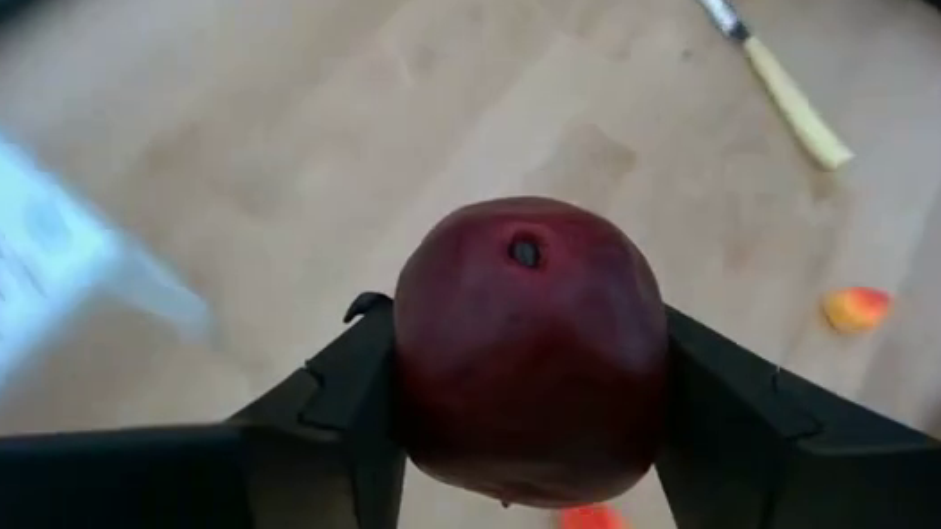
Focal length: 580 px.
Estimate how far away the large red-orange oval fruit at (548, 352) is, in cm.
8.4
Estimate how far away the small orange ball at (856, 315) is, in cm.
34.8
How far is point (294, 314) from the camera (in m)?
0.32
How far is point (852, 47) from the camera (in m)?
0.44
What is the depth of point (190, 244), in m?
0.32
